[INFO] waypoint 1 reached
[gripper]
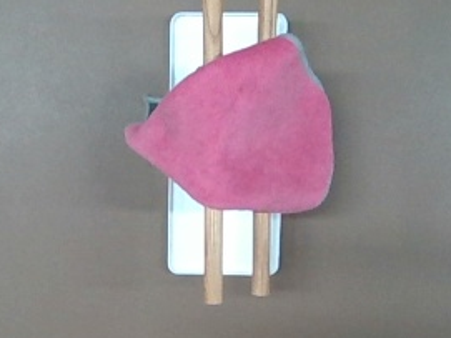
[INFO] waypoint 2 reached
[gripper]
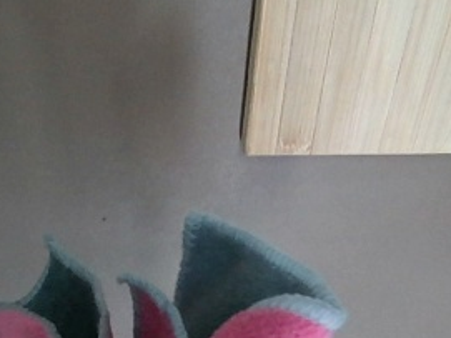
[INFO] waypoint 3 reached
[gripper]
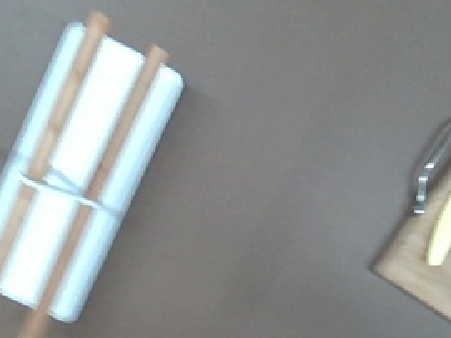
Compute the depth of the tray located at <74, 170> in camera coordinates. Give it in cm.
approx. 55.4 cm
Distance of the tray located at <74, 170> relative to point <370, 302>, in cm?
approx. 29.6 cm
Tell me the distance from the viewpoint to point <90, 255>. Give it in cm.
approx. 55.8 cm
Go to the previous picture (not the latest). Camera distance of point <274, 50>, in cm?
approx. 38.4 cm
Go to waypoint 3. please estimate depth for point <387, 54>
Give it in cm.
approx. 59.0 cm
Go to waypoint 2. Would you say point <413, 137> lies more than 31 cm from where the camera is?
yes
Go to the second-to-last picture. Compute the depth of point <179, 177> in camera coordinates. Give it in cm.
approx. 42.0 cm
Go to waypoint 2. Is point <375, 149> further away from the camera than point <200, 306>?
yes
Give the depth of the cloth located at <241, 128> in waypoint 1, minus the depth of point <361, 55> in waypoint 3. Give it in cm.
-10.2 cm
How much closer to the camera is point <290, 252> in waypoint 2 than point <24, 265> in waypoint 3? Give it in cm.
8.2 cm
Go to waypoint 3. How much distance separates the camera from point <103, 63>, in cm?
approx. 55.3 cm
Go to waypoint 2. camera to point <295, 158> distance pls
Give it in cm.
approx. 42.7 cm
